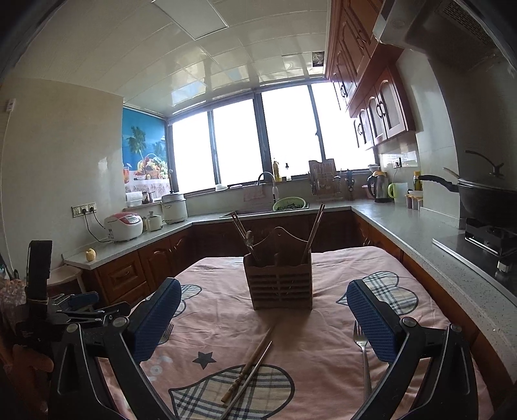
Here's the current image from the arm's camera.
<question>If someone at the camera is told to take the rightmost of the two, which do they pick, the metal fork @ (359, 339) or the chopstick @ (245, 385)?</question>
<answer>The metal fork</answer>
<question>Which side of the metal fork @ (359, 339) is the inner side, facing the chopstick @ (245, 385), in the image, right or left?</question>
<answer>Left</answer>
